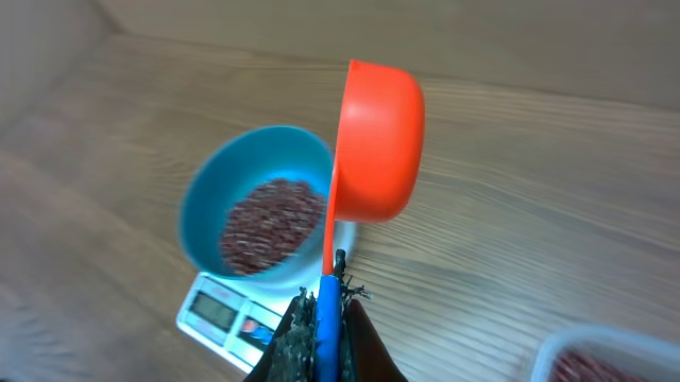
Prompt: camera to the surface at <547, 38> distance pls
Response: ~36.8 centimeters.

Prompt: Say the depth of the surface at <258, 233>.
Response: ~36.2 centimeters.

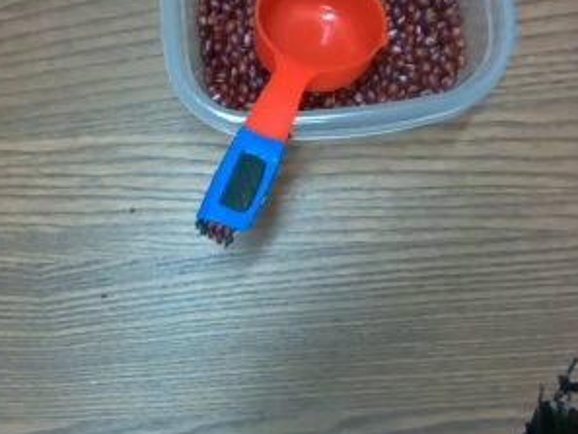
Prompt: camera to the surface at <238, 333> distance pls
Response: ~35.4 centimeters.

Prompt: Say the depth of the surface at <390, 12>.
Response: ~32.9 centimeters.

